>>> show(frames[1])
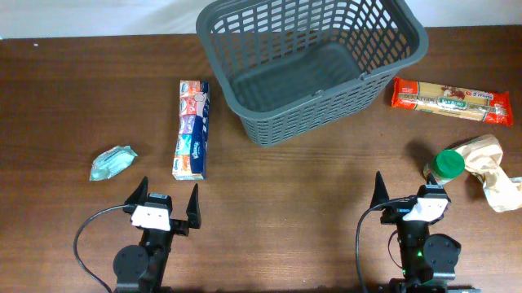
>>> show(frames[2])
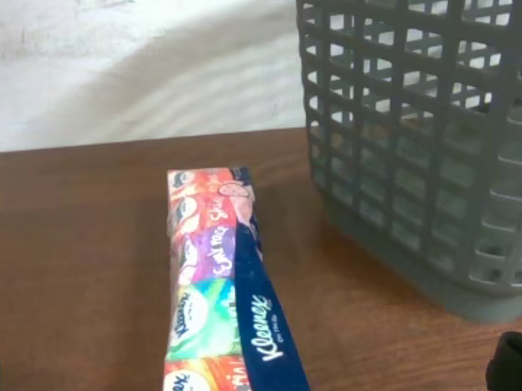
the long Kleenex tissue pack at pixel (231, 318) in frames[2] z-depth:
0.26 m.
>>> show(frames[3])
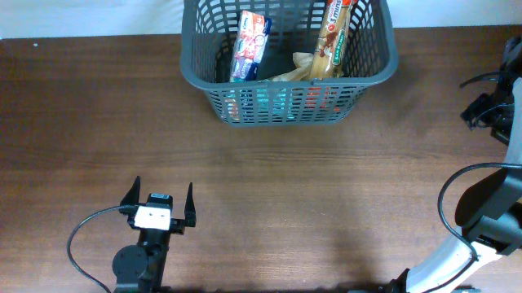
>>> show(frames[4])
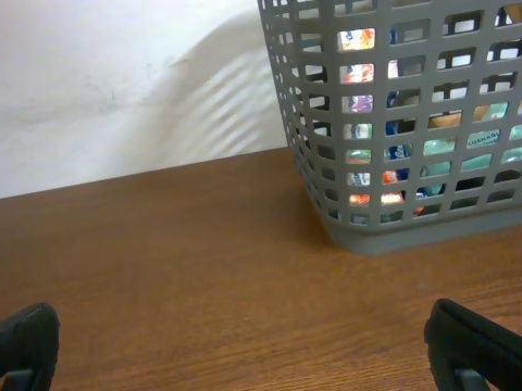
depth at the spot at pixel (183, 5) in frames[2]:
0.54 m.
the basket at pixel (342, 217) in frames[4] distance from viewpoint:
0.34 m.
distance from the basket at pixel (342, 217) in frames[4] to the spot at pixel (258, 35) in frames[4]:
0.34 m.
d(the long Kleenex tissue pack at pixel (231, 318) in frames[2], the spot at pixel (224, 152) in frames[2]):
0.34 m.
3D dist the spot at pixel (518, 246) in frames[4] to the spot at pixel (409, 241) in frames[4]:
0.10 m.
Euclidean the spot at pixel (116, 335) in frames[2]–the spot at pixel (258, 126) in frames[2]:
0.38 m.
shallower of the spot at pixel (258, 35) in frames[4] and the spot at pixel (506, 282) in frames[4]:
The spot at pixel (506, 282) in frames[4].
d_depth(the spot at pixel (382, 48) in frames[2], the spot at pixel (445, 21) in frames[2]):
0.05 m.
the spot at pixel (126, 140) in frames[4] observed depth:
0.59 m.
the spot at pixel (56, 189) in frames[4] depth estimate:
0.61 m.
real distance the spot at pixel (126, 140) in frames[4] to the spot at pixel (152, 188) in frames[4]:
0.10 m.
